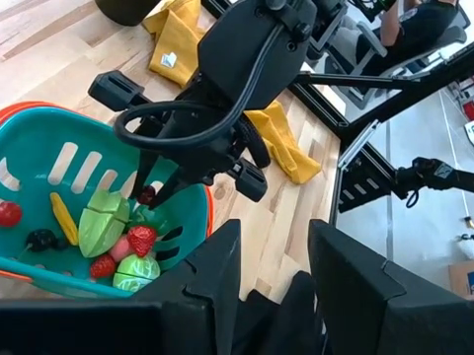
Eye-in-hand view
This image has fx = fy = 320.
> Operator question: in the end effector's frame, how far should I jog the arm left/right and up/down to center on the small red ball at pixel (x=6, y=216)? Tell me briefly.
You'd move 25.4 centimetres left and 8.6 centimetres down.
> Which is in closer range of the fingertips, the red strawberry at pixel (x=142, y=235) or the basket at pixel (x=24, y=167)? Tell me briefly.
Nearer: the red strawberry
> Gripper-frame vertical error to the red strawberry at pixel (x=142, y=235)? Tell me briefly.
The gripper should go 12.3 centimetres down.
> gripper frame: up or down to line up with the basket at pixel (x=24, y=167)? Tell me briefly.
It's down.
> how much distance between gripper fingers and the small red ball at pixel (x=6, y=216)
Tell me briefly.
Close to 32.7 centimetres.
